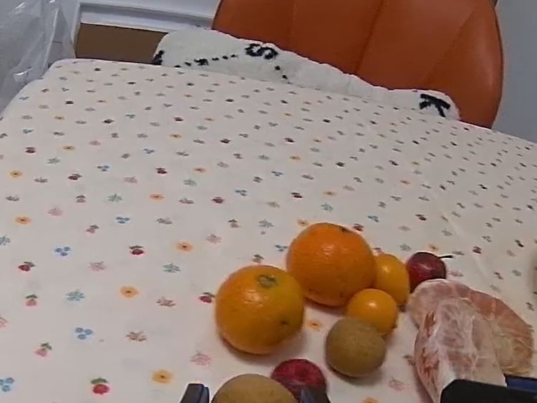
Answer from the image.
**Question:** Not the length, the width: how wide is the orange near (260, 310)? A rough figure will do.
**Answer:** The orange near (260, 310): about 4 centimeters.

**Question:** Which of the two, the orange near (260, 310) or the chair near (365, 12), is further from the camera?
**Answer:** The chair sits farther back.

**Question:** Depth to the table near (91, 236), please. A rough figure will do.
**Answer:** Somewhere near 27 centimeters.

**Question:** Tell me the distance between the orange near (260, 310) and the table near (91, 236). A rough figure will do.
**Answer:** ~11 centimeters

